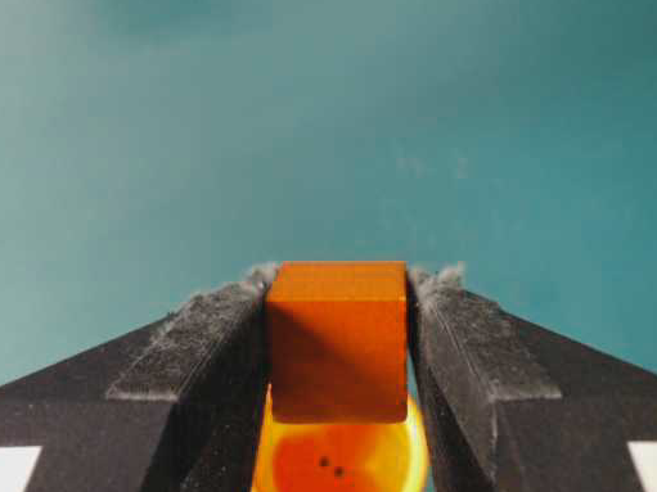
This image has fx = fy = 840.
The spot at pixel (x=397, y=370): less than 7 centimetres from camera? Format: JSON

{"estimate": false}

How far away does the small orange block at (x=336, y=337) sit from the point where this was shot? I need it in cm. Format: JSON

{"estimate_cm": 14.7}

From where this photo was taken, how far away is the round yellow-rimmed cup at (x=340, y=483)? I need it in cm. Format: JSON

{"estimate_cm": 28.8}

Tell me if the spot at pixel (x=274, y=37) is beyond 20 centimetres from the camera. Format: JSON

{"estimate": true}

